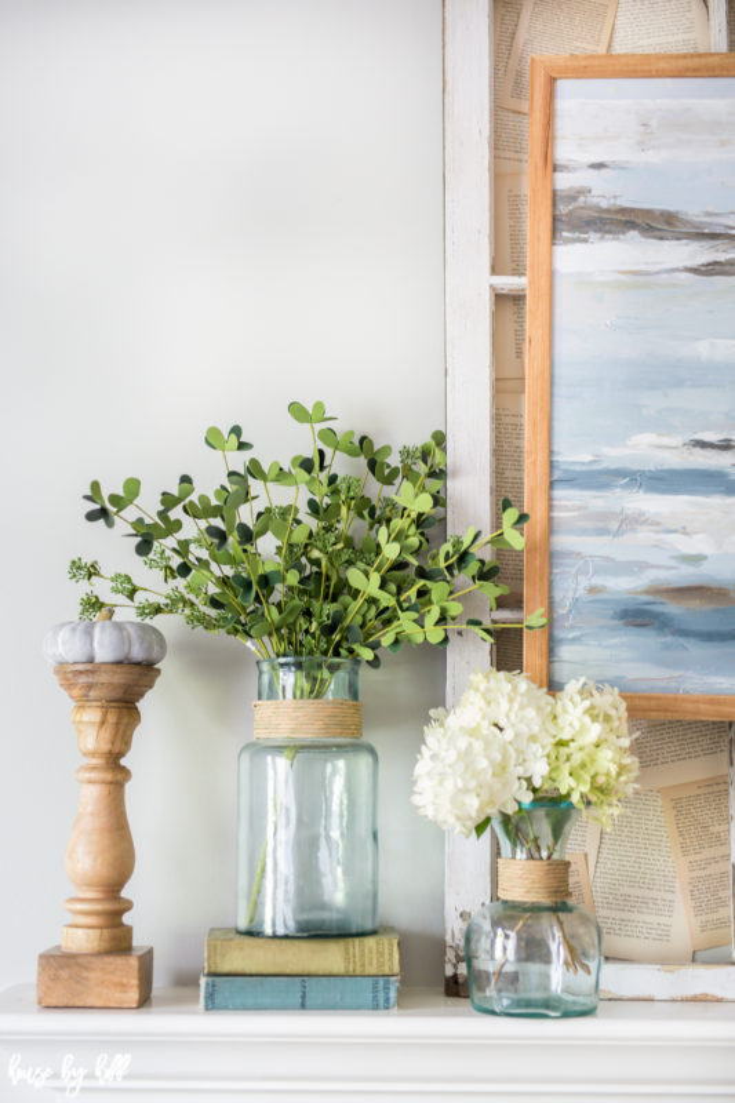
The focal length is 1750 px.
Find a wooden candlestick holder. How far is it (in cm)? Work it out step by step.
Pixel: (101, 848)
Edges: (93, 1005), (106, 663)
Size in pixels = sqrt((106 - 93)^2 + (1005 - 663)^2) = 342 px
Physical size: about 33.6 cm
Depth = focal length * physical size / size in pixels = 1750 * 33.6 / 342 = 171.9 cm
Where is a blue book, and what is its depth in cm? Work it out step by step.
Pixel: (298, 993)
Edges: (200, 993), (397, 993)
Size in pixels = 397 - 200 = 197 px
Physical size: about 18.7 cm
Depth = focal length * physical size / size in pixels = 1750 * 18.7 / 197 = 166.1 cm
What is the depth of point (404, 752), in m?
1.85
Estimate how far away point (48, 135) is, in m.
1.95
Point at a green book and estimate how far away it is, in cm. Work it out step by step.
Pixel: (301, 954)
Edges: (204, 954), (397, 956)
Size in pixels = sqrt((397 - 204)^2 + (956 - 954)^2) = 193 px
Physical size: about 18.4 cm
Depth = focal length * physical size / size in pixels = 1750 * 18.4 / 193 = 166.8 cm
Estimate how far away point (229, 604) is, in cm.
177.5
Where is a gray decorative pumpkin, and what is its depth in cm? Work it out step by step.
Pixel: (104, 643)
Edges: (43, 641), (164, 643)
Size in pixels = sqrt((164 - 43)^2 + (643 - 641)^2) = 121 px
Physical size: about 12.0 cm
Depth = focal length * physical size / size in pixels = 1750 * 12.0 / 121 = 173.6 cm
